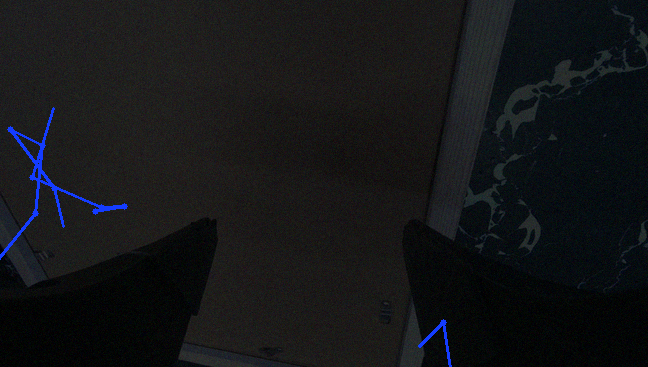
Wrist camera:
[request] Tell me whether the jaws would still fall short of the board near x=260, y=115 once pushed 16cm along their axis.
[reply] no
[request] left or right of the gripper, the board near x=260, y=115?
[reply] left
